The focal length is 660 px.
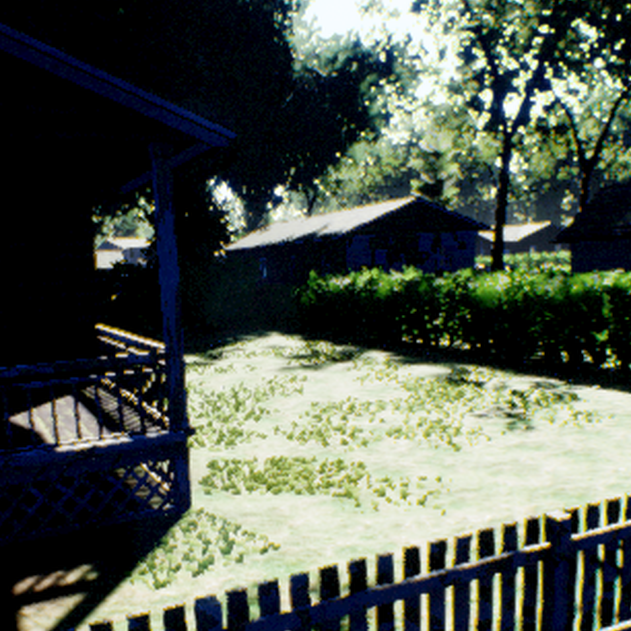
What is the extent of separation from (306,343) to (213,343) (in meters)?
3.96

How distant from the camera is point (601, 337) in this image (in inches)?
723

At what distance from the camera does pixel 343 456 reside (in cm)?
1039

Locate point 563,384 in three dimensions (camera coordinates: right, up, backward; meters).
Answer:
(5.52, -1.70, -15.84)

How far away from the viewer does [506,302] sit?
64.1ft

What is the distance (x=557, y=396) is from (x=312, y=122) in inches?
1353

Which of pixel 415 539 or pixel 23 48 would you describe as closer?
pixel 23 48

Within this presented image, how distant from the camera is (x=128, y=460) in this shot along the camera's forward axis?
7730mm

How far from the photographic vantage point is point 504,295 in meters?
20.1

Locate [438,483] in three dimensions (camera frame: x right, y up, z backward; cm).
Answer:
(162, -234, -907)

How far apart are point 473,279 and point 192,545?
15.4 meters

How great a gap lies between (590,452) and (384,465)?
3.12 m

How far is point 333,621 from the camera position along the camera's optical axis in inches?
148

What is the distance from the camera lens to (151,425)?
8.59 m

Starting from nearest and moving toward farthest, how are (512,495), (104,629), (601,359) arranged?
(104,629)
(512,495)
(601,359)

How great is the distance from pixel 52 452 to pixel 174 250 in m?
2.76

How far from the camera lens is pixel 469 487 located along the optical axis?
350 inches

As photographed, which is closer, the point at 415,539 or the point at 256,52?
the point at 415,539

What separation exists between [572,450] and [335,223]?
1507 inches

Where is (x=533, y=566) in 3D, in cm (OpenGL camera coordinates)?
(145, -172, -452)

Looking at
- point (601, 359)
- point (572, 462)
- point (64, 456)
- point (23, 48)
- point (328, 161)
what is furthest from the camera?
point (328, 161)

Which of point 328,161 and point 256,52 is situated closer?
point 256,52

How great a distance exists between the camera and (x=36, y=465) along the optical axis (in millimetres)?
7145
